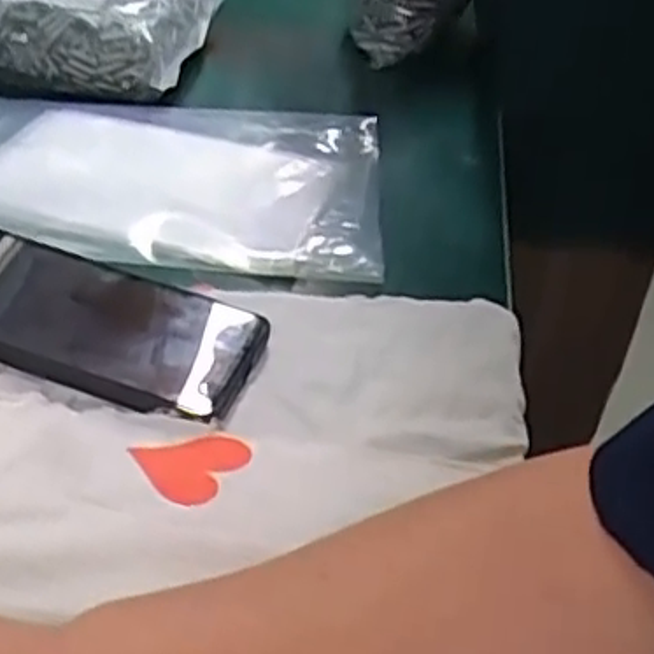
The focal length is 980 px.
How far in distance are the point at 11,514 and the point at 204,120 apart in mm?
352

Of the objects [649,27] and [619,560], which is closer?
[619,560]

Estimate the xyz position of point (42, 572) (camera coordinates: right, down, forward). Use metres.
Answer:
(-0.099, 0.085, 0.345)

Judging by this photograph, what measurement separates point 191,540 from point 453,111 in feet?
1.53

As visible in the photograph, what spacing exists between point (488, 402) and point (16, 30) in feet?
1.39

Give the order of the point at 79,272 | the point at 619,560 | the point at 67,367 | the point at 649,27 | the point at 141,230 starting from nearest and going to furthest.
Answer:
the point at 619,560, the point at 67,367, the point at 79,272, the point at 141,230, the point at 649,27

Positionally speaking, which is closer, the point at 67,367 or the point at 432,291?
the point at 67,367

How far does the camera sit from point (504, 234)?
0.59 metres

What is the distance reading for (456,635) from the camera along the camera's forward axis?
27.3 centimetres

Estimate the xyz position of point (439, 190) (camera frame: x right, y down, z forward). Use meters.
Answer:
(0.070, -0.085, 0.609)

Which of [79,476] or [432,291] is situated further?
[432,291]

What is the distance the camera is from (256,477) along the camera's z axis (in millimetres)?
390

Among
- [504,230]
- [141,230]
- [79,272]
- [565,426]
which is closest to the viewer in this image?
[79,272]

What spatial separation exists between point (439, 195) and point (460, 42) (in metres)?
0.25

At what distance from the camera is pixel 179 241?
524 mm

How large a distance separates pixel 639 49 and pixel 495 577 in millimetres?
574

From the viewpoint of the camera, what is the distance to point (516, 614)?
27.9 cm

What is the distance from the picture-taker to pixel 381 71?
2.576 ft

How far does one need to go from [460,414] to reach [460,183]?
23.6cm

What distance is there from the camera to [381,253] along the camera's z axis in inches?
20.83

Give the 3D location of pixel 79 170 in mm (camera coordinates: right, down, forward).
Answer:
(-143, -90, 562)

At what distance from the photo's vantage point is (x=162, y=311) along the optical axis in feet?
1.49

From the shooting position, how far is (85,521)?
1.196 ft
